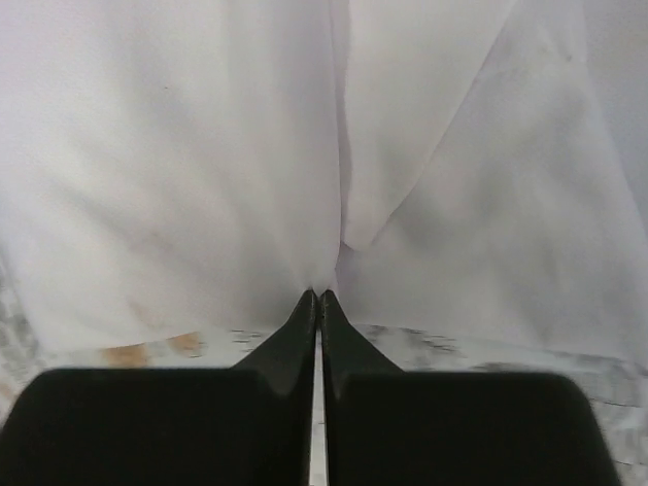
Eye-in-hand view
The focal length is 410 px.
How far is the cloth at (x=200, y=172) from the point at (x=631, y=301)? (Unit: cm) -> About 14.9 centimetres.
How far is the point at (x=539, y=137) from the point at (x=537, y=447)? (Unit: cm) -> About 10.9 centimetres.
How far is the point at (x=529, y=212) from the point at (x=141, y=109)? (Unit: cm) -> About 13.9 centimetres.
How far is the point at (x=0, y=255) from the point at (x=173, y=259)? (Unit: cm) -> About 10.5 centimetres.
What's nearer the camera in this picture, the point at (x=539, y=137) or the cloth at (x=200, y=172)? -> The point at (x=539, y=137), it seems.
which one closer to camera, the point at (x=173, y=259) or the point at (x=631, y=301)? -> The point at (x=631, y=301) is nearer.
